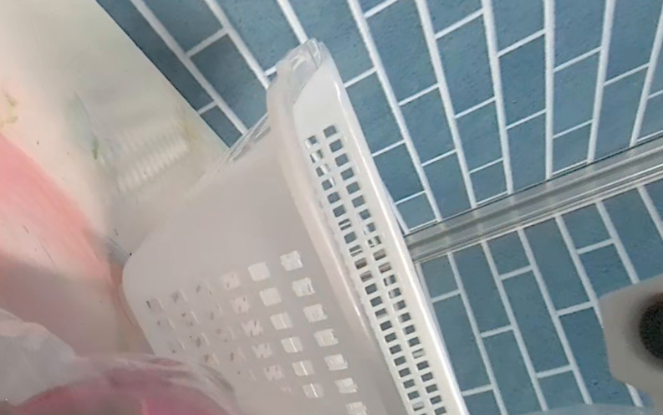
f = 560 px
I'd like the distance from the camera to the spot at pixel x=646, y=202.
Somewhere near 81.3 centimetres.
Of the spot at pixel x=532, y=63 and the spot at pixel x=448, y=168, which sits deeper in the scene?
the spot at pixel x=448, y=168
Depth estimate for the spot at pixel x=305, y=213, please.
It's roughly 20.3 centimetres from the lens.
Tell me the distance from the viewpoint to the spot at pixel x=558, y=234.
Estimated at 82.6 centimetres.
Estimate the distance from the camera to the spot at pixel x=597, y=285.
About 79.1 centimetres from the camera.
